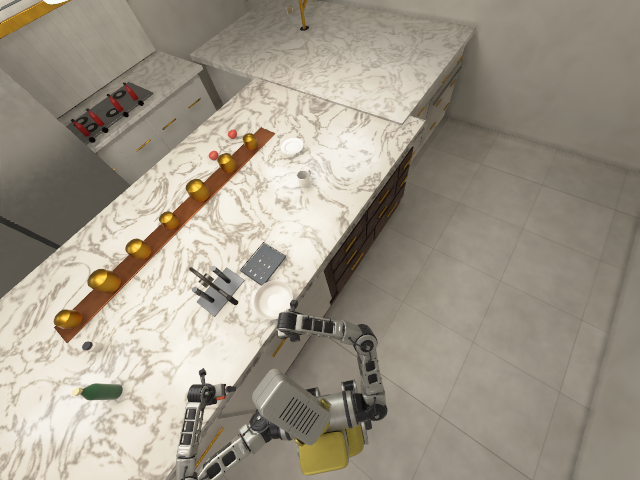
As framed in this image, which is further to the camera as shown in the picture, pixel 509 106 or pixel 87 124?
pixel 509 106

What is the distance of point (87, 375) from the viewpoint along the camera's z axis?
1507mm

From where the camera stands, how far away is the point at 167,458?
1277 mm

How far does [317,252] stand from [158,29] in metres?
3.37

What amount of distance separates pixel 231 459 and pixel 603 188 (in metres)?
3.71

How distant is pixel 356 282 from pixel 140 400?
5.691ft

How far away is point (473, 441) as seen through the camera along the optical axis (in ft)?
6.23

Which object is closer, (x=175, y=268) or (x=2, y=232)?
(x=175, y=268)

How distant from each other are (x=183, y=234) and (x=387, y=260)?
5.678 feet

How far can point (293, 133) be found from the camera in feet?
7.30

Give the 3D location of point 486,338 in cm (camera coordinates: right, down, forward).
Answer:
(130.8, 77.4, 219.0)

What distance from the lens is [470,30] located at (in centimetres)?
256.1

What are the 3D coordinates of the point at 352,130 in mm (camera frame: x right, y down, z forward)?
(251, -847, 2156)

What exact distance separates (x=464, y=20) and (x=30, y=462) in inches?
170.22

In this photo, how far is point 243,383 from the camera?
155.3cm

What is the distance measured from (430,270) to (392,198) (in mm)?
733

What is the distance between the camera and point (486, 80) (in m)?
2.86

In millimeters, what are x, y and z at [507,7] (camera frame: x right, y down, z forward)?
(1582, -1961, 2352)

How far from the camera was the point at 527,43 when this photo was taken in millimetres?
2455

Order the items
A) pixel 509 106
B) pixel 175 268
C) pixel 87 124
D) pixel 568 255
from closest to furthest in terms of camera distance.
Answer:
pixel 175 268
pixel 568 255
pixel 87 124
pixel 509 106

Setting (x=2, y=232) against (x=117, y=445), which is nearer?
(x=117, y=445)

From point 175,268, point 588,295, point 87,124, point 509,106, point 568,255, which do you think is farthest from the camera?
point 509,106

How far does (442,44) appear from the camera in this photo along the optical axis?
251.2 centimetres
